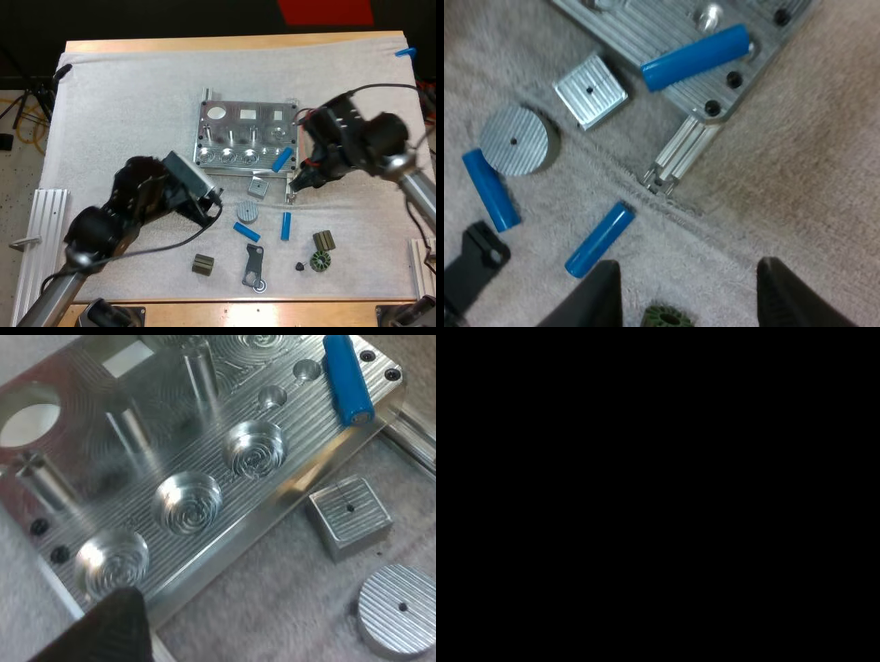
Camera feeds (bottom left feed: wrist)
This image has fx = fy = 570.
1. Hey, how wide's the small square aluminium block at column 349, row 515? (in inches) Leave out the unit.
1.7
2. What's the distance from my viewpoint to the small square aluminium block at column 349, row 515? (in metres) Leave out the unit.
0.351
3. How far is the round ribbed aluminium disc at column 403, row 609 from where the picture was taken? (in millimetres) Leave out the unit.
322
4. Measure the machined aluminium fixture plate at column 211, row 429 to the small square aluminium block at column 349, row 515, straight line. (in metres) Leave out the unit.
0.101
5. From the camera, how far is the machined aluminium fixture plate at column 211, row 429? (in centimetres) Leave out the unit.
35.3
